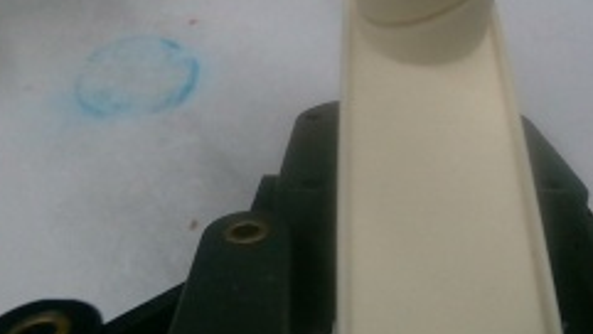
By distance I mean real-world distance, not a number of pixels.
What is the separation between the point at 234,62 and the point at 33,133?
0.08 metres

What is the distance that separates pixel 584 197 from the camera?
78 mm

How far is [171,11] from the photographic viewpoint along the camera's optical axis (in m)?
0.25

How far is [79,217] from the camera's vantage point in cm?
19.2

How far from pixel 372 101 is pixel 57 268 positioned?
0.444 feet

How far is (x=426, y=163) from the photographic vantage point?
8.1 centimetres

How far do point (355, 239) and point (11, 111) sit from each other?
189 mm

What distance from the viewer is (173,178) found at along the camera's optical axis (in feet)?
0.65

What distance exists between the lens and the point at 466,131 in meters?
0.08

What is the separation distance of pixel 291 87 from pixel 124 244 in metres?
0.09

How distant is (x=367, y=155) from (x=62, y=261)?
0.14m

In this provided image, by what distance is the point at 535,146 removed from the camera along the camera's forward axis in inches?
3.39

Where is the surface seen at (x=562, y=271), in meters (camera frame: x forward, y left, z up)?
(0.071, -0.037, -0.015)

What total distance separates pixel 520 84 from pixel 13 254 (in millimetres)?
194

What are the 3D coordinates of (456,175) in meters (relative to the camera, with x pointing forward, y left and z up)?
(0.079, -0.024, -0.001)

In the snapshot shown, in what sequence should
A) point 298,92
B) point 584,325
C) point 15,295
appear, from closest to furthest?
point 584,325 → point 15,295 → point 298,92

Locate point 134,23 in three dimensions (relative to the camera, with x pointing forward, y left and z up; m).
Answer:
(0.243, 0.071, 0.064)

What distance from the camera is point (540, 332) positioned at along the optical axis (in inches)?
2.55

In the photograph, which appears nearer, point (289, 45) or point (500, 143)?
point (500, 143)

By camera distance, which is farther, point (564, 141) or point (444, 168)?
point (564, 141)

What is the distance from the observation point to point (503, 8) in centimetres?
23.4

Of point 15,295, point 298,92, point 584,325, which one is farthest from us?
point 298,92
